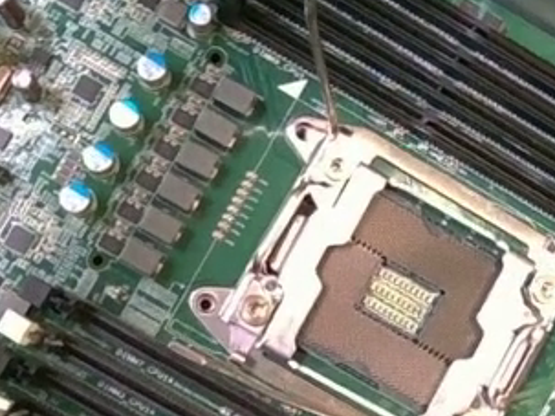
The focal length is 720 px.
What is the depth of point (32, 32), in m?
0.203
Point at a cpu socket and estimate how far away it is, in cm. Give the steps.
Pixel: (396, 303)
Endpoints: (267, 233), (525, 376)
Size in the image = √((525 − 267)² + (376 − 233)²) = 295 px
True size ≈ 8.4 cm
Distance from the camera = focal length × true size / size in the image = 720 × 8.4 / 295 = 20.5 cm
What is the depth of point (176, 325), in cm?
20.5
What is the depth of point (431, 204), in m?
0.204
